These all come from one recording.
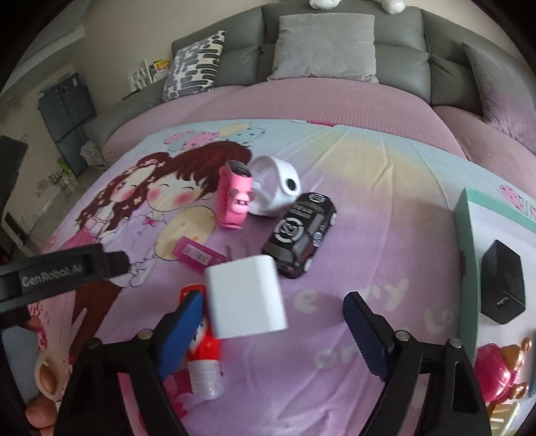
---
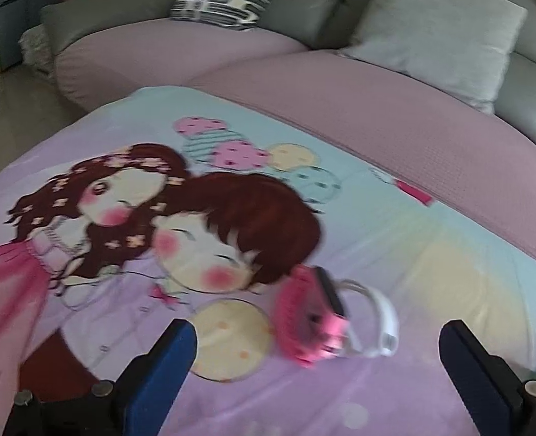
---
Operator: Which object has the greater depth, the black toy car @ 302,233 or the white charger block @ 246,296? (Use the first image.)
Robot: the black toy car
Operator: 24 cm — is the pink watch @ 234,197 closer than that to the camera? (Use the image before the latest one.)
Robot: yes
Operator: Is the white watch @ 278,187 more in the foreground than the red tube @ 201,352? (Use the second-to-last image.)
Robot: no
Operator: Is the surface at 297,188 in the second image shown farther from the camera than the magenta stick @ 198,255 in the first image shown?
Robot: yes
